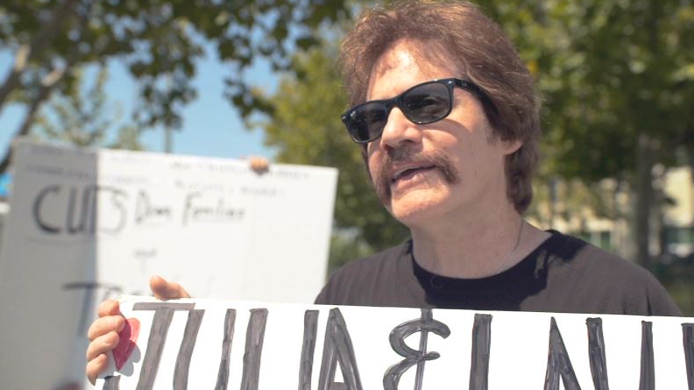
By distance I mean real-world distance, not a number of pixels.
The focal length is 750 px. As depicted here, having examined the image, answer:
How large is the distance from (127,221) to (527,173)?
214 cm

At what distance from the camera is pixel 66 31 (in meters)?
7.08

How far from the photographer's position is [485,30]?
1802 millimetres

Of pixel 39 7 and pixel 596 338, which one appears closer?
pixel 596 338

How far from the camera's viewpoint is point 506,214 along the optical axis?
1848 mm

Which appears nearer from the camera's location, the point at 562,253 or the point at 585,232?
the point at 562,253

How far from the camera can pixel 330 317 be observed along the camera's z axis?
65.5 inches

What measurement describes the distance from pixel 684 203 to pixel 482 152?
4337 cm

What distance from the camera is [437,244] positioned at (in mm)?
1794

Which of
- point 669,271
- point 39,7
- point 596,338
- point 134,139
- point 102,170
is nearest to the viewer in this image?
point 596,338

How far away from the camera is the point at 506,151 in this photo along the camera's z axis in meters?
1.85

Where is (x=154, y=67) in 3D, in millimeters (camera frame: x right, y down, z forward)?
(-1715, -1140, 6723)

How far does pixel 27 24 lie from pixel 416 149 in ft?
19.3

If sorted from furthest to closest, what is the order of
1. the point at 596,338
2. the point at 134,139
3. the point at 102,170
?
the point at 134,139
the point at 102,170
the point at 596,338

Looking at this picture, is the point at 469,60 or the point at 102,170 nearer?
the point at 469,60

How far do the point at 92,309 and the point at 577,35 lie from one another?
21.1 feet

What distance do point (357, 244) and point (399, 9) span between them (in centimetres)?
2010

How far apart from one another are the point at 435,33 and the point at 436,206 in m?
0.41

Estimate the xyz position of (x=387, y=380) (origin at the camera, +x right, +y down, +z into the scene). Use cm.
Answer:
(9, 39, 159)

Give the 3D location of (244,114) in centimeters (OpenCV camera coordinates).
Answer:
(-87, -69, 646)

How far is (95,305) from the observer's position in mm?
3431

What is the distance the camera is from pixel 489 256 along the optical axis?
176 cm

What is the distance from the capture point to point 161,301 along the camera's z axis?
5.85 ft
